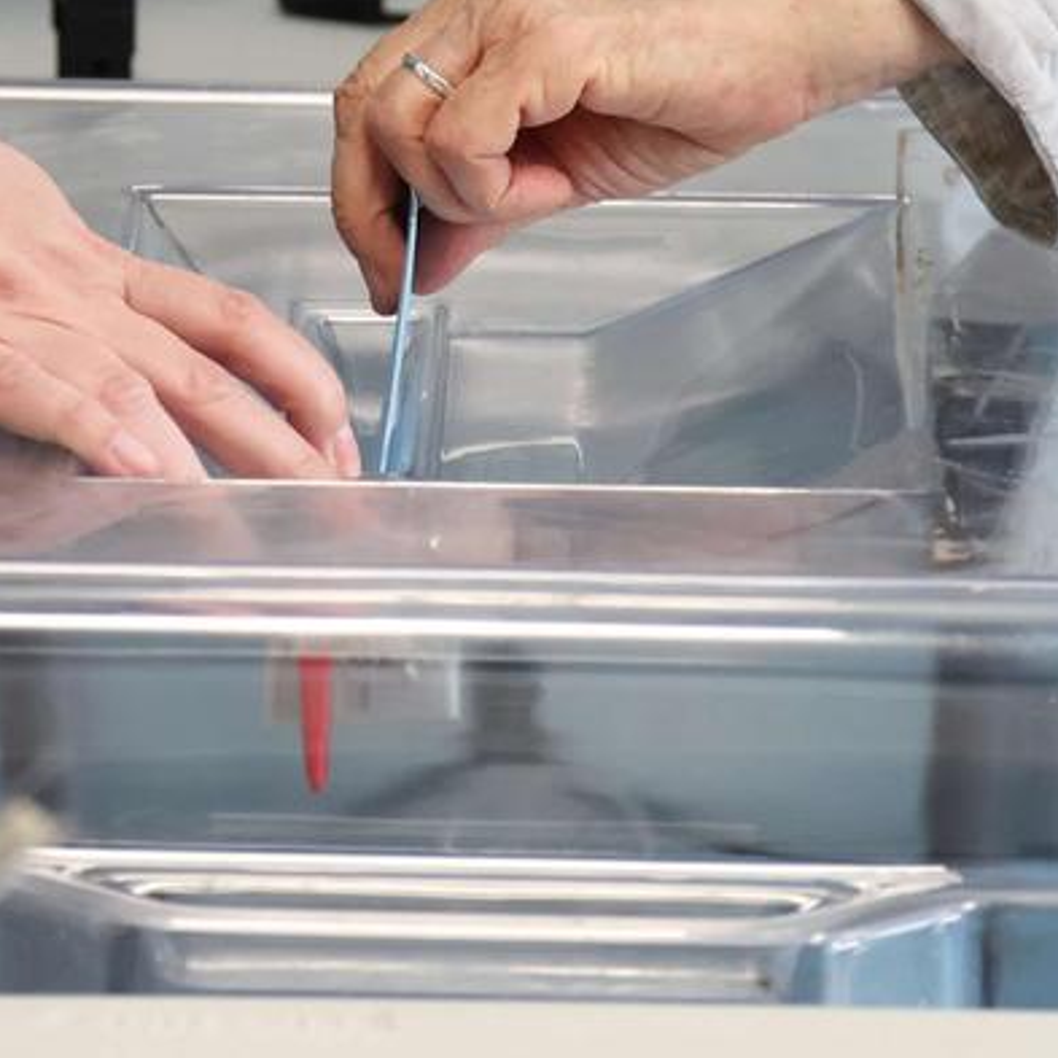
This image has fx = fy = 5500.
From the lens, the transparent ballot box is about 133 cm away.
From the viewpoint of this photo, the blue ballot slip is 151 cm away.
